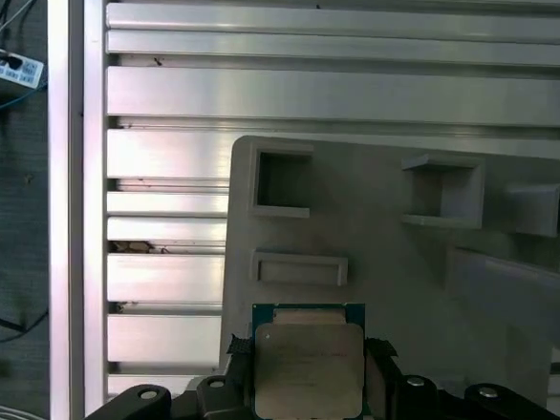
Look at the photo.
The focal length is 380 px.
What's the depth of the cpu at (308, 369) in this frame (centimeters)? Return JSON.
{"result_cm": 14.5}
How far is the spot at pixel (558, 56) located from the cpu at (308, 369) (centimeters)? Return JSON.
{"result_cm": 25.6}
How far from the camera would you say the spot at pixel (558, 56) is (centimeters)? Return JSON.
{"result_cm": 24.3}
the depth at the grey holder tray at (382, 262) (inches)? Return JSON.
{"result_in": 9.4}
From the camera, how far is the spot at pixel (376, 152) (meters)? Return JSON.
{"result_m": 0.237}
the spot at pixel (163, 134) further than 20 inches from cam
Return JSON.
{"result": false}
